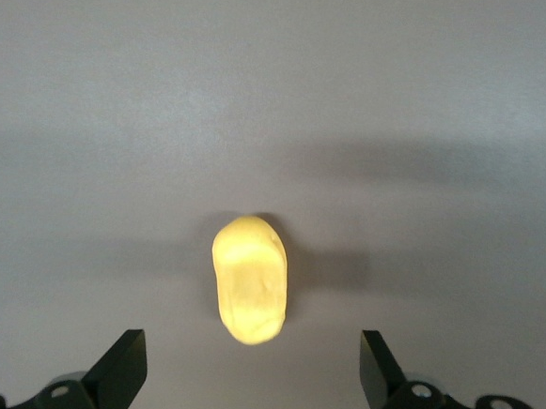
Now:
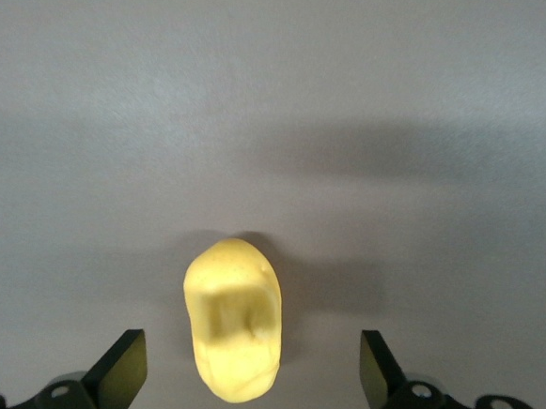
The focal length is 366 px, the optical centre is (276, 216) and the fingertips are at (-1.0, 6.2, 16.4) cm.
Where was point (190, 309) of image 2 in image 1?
[216, 267]
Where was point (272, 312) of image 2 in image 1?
[280, 273]
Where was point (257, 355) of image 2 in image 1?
[268, 304]
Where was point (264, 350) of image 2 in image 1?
[273, 300]
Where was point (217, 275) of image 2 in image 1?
[238, 242]
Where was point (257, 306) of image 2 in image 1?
[269, 266]
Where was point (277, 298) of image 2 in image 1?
[284, 262]
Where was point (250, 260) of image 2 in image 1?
[264, 230]
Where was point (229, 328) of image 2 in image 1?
[248, 282]
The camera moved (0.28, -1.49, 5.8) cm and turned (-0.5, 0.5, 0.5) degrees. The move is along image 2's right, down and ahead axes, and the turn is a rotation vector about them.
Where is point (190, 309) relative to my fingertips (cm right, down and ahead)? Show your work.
Same point in image 1: (216, 267)
Lens distortion: small
Corrected for the turn = (216, 267) rotated by (0.5, -0.5, -0.5) degrees = (213, 264)
Parallax in y = 264 − 309 = -45 px
Pixels from centre = 264 − 216 = 48 px
Depth = (focal length × move down − pixels from centre × move ahead) / parallax = (366 × (-1.49) − 48 × 5.8) / (-45) = (-545.34 − 278.4) / (-45) = -823.74 / (-45) = 18.3 cm
Right of the camera = (x − centre x) × depth / focal length = (190 − 276) × 18.3 / 366 = -4.3 cm
Down from the camera = (y − centre y) × depth / focal length = (309 − 216) × 18.3 / 366 = 4.7 cm
From the fingertips = (right, down, depth) − fingertips = (-4.3, 4.7, 18.3) − (-1.0, 6.2, 16.4) = (-3.3, -1.5, 1.9) cm
Is that point where the fingertips would close? no
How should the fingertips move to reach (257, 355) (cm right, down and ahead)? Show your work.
Same point in image 1: (268, 304)
Lens distortion: small
Corrected for the turn = (268, 304) rotated by (0.5, -0.5, -0.5) degrees = (266, 301)
Parallax in y = 301 − 355 = -54 px
Pixels from centre = 301 − 216 = 85 px
Depth = (focal length × move down − pixels from centre × move ahead) / parallax = (366 × (-1.49) − 85 × 5.8) / (-54) = (-545.34 − 493) / (-54) = -1038.34 / (-54) = 19.2 cm
Right of the camera = (x − centre x) × depth / focal length = (257 − 276) × 19.2 / 366 = -1.0 cm
Down from the camera = (y − centre y) × depth / focal length = (355 − 216) × 19.2 / 366 = 7.3 cm
From the fingertips = (right, down, depth) − fingertips = (-1.0, 7.3, 19.2) − (-1.0, 6.2, 16.4) = (0.0, 1.1, 2.8) cm
Is that point where the fingertips would close? no
